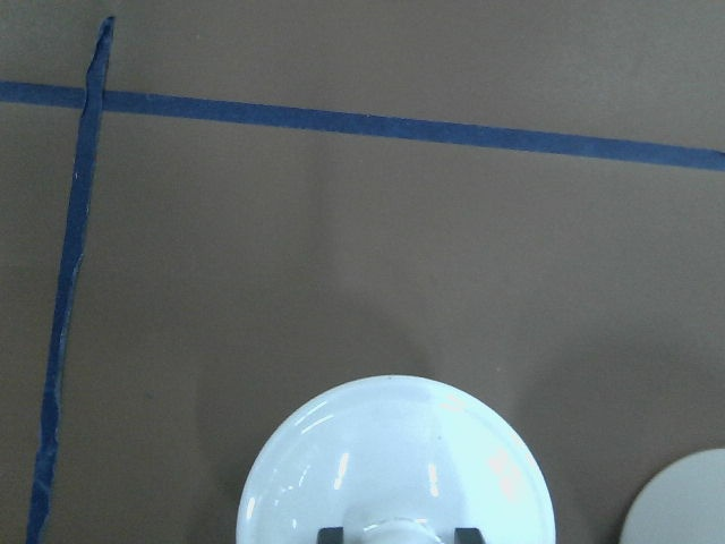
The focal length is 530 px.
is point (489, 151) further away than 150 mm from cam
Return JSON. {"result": true}
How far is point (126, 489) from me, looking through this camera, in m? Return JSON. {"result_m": 0.235}
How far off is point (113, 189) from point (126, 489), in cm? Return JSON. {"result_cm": 13.6}
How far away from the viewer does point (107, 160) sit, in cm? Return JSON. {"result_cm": 24.3}
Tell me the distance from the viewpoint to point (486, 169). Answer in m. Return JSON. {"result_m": 0.243}
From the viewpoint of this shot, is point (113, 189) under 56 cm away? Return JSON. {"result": true}
